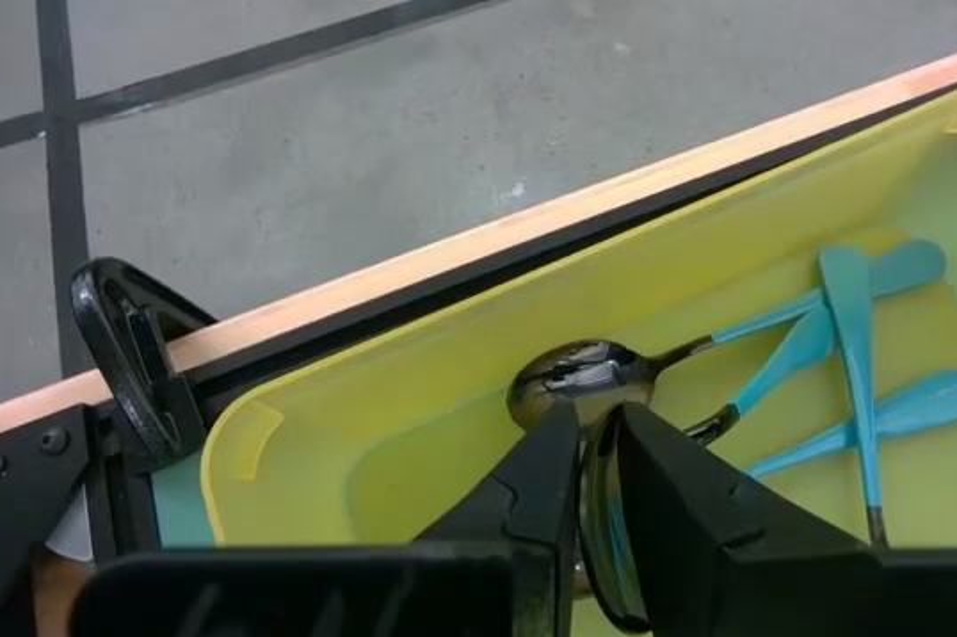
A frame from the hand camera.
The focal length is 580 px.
(1) To push the light-blue-handled spoon seen at (844, 264) off the farther of the photo's left and right edges, which side of it do I poke, right or left?
Solution: right
(2) To get the light-blue-handled spoon seen at (844, 264) closer to the gripper, should someone slide it right or left in the camera image?
Solution: left
